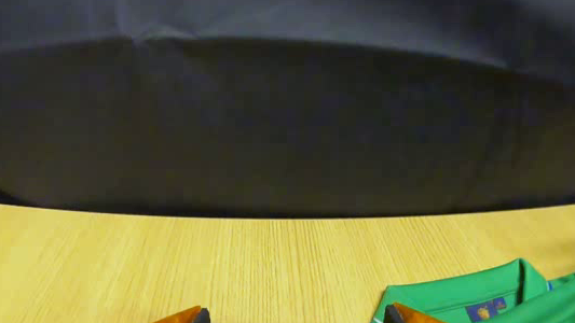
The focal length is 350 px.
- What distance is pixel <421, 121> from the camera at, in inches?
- 10.6in.
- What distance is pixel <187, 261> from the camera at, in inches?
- 9.8in.
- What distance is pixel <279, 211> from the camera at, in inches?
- 12.1in.
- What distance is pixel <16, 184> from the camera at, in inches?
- 10.8in.
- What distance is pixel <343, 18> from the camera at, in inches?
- 9.0in.
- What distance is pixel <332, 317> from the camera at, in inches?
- 8.3in.
